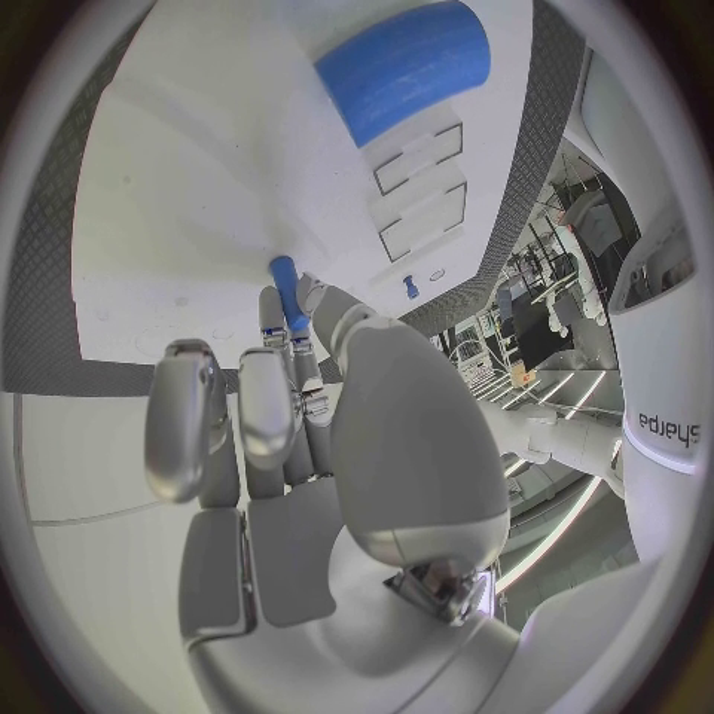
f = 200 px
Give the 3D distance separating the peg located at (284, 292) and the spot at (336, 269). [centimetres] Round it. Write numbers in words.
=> six centimetres
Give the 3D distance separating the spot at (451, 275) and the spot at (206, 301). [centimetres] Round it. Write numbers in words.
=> thirty centimetres
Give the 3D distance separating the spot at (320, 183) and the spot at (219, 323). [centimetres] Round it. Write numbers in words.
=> fourteen centimetres
